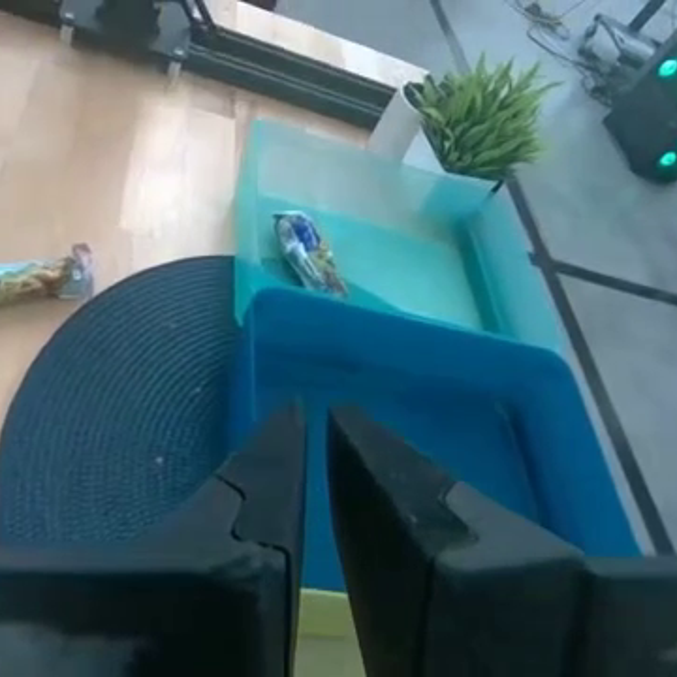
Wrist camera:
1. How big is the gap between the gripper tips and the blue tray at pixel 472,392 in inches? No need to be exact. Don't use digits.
Seventeen inches.
